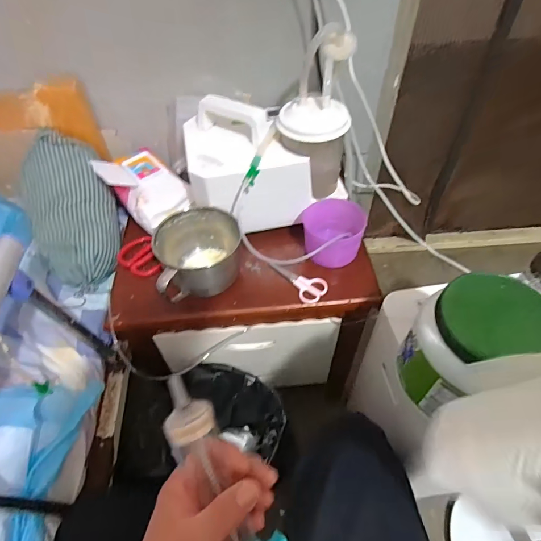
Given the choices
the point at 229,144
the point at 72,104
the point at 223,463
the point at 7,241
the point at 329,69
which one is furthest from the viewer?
the point at 72,104

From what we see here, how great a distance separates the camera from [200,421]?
274mm

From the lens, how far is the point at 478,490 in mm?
257

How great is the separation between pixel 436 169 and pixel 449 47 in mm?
314

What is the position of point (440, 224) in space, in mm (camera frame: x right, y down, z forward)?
(581, -157, 1264)

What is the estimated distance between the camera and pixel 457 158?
1049mm

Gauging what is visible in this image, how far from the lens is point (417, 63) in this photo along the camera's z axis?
91.4 cm

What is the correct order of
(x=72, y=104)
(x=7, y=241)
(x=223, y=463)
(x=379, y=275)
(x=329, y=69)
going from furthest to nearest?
(x=379, y=275), (x=72, y=104), (x=329, y=69), (x=7, y=241), (x=223, y=463)

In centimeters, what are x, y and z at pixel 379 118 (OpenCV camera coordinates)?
(22.8, -31.9, 77.5)

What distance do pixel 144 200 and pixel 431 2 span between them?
79.9 centimetres

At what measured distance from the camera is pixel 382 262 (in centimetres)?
122.8

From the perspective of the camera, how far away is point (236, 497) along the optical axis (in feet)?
0.855

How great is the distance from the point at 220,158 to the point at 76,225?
0.314 meters

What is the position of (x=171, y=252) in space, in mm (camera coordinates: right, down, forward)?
(-169, -31, 630)

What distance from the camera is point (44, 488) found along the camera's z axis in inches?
19.20

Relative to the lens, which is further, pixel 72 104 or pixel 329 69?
pixel 72 104

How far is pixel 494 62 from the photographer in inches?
33.56

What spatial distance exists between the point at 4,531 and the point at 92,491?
16.6 cm

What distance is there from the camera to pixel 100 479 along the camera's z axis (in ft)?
1.982

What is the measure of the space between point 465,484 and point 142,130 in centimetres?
81.3

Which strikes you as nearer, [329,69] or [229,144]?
[329,69]

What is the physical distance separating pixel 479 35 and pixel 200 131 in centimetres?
67.9

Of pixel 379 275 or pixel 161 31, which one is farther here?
pixel 379 275
